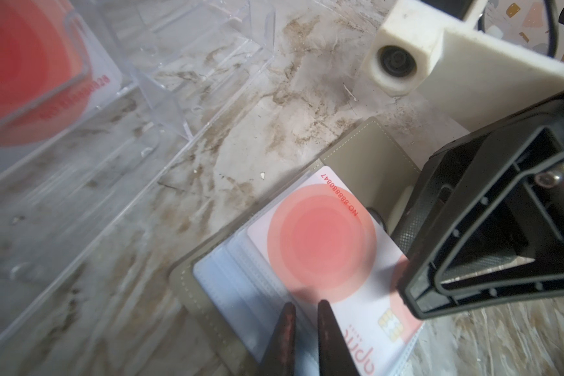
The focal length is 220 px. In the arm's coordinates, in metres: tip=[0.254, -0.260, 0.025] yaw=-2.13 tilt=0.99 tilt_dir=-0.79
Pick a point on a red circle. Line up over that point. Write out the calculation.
Red circle: pixel (323, 243)
Where the gripper would land: (306, 313)
Gap right in the image ≈ 0.006 m
Gap up in the image ≈ 0.028 m
Image right, in the arm's axes = (cos(yaw), sin(yaw)) = (cos(-2.13), sin(-2.13)) = (-0.531, -0.848)
Image up, in the arm's axes = (-sin(yaw), cos(yaw)) = (0.848, -0.531)
Move = gap right × image right + gap up × image up = 0.006 × (-0.531, -0.848) + 0.028 × (0.848, -0.531) = (0.021, -0.020) m
Target = tip + move = (0.254, -0.260) + (0.021, -0.020) = (0.275, -0.280) m
Distance to move = √(0.021² + (-0.020)²) = 0.029 m
Lined up already (within 0.02 m)? 0.029 ≥ 0.02, so no
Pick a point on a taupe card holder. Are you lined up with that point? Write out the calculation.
Taupe card holder: pixel (366, 149)
Where the gripper would land: (306, 313)
Gap right in the image ≈ 0.053 m
Gap up in the image ≈ 0.104 m
Image right, in the arm's axes = (cos(yaw), sin(yaw)) = (cos(-2.13), sin(-2.13)) = (-0.531, -0.848)
Image up, in the arm's axes = (-sin(yaw), cos(yaw)) = (0.848, -0.531)
Move = gap right × image right + gap up × image up = 0.053 × (-0.531, -0.848) + 0.104 × (0.848, -0.531) = (0.060, -0.100) m
Target = tip + move = (0.254, -0.260) + (0.060, -0.100) = (0.314, -0.360) m
Distance to move = √(0.060² + (-0.100)²) = 0.117 m
Lined up (within 0.02 m)? 0.117 ≥ 0.02, so no
